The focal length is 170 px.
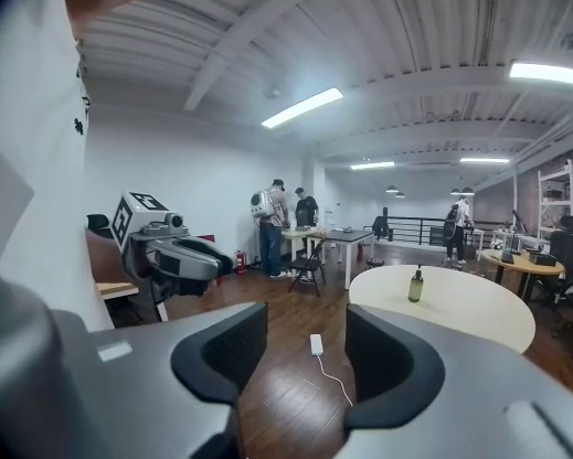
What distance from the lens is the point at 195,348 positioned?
4.6cm

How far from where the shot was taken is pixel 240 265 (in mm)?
2744

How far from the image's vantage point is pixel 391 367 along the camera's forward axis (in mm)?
45

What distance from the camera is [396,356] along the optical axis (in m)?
0.04

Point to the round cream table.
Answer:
[475,308]

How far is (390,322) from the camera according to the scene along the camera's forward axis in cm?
5.8

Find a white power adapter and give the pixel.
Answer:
(316,343)

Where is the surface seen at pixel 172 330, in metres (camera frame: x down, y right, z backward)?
(0.038, -0.044, -0.053)

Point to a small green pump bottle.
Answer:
(416, 283)

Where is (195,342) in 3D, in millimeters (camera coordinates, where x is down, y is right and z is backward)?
(38, -32, -48)

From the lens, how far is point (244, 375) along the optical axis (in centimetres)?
6.9

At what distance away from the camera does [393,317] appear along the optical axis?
2.42 inches

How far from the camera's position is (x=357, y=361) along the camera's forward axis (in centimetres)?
7.0
